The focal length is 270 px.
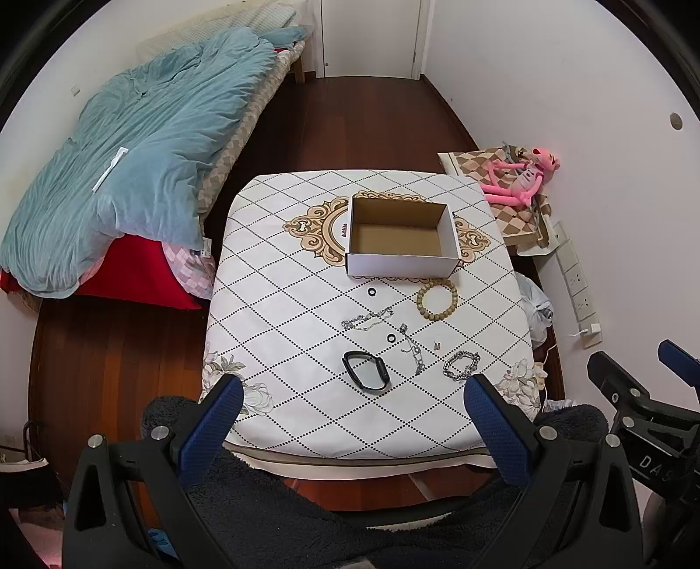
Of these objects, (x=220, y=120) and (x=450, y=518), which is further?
(x=220, y=120)

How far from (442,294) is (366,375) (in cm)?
18.7

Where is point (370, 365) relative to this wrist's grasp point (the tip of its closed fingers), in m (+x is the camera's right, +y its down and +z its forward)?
(0.028, 0.066, 0.259)

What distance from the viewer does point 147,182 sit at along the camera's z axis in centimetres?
38.5

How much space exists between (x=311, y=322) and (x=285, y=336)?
0.153 ft

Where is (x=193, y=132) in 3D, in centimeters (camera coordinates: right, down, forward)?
(-38.9, -40.4, 48.1)

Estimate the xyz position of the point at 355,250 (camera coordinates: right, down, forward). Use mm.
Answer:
(5, -83, 470)

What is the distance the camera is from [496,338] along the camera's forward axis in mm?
405

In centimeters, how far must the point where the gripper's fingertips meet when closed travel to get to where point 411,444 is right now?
28.9

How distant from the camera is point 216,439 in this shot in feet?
0.264

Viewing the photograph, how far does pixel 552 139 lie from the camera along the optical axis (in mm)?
634

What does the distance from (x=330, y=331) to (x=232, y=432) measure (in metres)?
0.223

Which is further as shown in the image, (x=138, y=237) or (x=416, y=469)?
(x=138, y=237)

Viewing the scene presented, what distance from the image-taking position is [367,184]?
545mm

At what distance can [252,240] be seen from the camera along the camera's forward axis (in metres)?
0.482

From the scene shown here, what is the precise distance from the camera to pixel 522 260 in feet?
3.016

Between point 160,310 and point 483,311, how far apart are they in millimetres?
1111

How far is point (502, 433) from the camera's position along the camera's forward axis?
7.5cm

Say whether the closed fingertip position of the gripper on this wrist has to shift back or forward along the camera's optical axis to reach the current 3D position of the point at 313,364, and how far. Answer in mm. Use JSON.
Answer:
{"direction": "forward", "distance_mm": 258}

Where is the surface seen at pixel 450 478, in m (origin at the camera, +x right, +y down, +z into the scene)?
(0.307, 0.562, 0.655)

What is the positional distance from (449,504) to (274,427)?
0.312 meters

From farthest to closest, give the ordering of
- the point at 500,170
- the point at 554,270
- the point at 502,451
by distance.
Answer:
the point at 500,170 → the point at 554,270 → the point at 502,451

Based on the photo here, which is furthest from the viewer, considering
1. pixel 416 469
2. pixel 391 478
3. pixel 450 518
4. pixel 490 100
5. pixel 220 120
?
pixel 490 100

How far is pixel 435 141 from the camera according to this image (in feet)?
4.401

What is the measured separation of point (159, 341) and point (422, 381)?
972mm

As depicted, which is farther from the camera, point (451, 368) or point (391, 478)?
point (391, 478)

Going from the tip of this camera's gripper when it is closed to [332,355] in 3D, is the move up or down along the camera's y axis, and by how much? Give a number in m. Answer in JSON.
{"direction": "down", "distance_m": 0.053}
